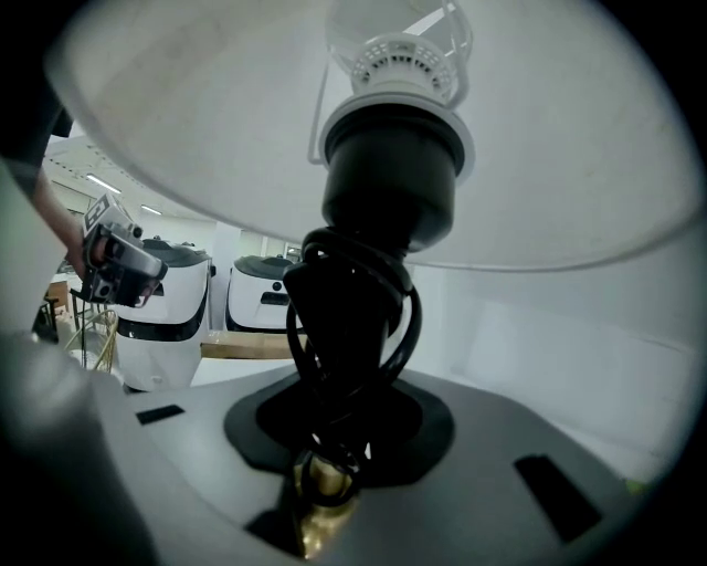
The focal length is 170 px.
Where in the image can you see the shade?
(221, 132)

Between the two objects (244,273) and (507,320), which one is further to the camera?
(244,273)

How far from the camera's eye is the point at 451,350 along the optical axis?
1.284 feet

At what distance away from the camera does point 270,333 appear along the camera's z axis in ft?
2.830

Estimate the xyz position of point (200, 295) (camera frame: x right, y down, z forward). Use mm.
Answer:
(-891, 84, 768)

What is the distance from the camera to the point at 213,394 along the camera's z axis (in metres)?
0.238

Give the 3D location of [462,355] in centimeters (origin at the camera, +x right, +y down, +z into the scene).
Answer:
(28.3, 19.4, 37.0)

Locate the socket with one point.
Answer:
(389, 178)

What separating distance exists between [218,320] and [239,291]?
2.169 ft

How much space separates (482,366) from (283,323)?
94.1 cm

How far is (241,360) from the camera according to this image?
0.396m

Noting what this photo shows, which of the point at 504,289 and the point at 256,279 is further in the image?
the point at 256,279

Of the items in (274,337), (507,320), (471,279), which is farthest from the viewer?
(274,337)

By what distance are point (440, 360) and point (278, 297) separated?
0.842 metres

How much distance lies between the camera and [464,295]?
384 mm

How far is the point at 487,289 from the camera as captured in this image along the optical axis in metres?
0.343

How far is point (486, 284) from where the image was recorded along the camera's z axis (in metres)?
0.347

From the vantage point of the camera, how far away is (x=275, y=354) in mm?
647

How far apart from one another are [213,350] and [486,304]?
0.933 metres
